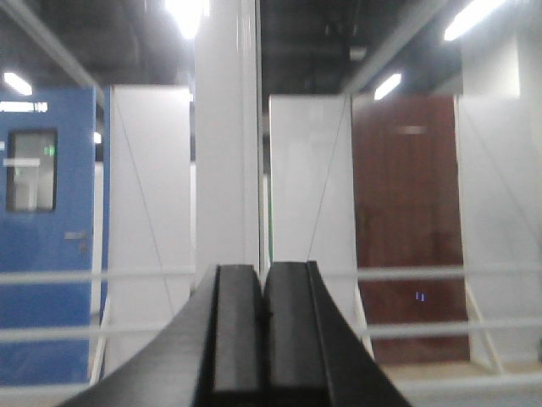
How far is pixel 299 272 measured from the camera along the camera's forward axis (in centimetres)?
10.3

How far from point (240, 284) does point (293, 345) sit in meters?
0.023

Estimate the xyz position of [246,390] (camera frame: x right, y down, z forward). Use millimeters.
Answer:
(-3, 35, 72)

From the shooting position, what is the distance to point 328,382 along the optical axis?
0.070m

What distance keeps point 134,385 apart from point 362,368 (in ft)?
0.127

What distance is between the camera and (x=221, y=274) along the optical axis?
10.5 cm

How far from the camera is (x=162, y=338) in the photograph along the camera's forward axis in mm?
81

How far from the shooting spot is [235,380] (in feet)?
0.243

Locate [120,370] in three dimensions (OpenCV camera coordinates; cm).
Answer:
(-2.5, 3.2, 7.3)

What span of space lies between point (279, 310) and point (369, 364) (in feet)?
0.072

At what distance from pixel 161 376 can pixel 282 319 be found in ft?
0.092

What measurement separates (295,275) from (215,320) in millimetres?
23

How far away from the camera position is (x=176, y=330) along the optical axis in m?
0.084

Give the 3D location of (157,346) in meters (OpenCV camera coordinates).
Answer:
(-0.020, 0.030, 0.079)

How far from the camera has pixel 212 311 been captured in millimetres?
91

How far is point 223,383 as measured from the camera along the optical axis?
0.242 ft

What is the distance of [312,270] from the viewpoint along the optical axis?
10.5cm
